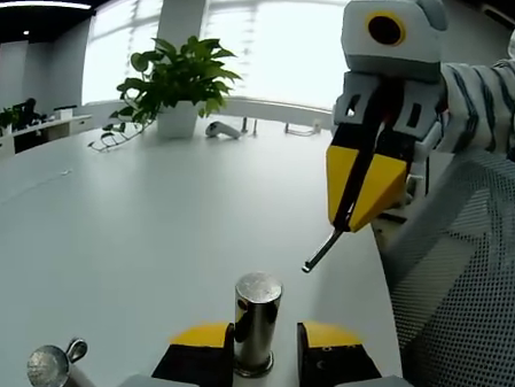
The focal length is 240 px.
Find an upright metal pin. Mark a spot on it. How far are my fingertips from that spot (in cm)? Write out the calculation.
Where the fingertips would meet: at (267, 331), depth: about 11.6 cm
Upright metal pin: at (257, 317), depth: about 9.5 cm
Ahead = object depth - fingertip depth = 9.5 - 11.6 = -2.1 cm
Right of the fingertips: about -0.5 cm
Down from the fingertips: about -1.7 cm
Total distance = sqrt(ahead^2 + right^2 + down^2) = sqrt((-2.1)^2 + (-0.5)^2 + (-1.7)^2) = 2.7 cm
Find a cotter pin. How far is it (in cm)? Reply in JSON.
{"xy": [75, 348], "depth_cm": 5.8}
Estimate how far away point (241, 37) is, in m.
1.974
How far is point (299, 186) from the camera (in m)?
0.422
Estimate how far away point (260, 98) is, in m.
2.206
